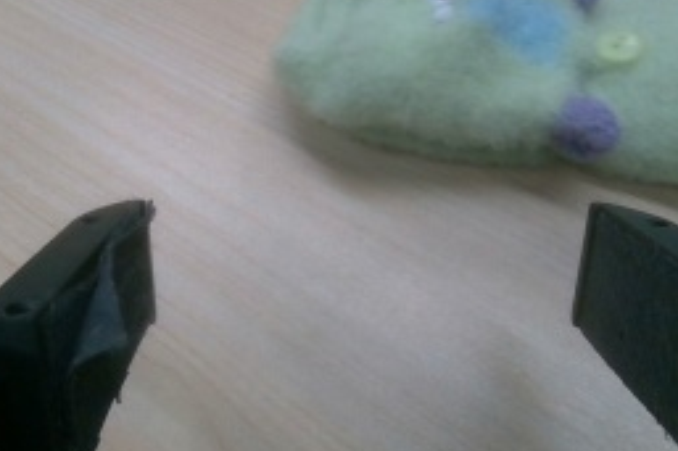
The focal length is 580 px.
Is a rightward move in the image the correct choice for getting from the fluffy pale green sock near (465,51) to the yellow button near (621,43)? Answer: Yes.
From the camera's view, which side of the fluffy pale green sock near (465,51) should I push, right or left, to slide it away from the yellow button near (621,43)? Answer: Right.
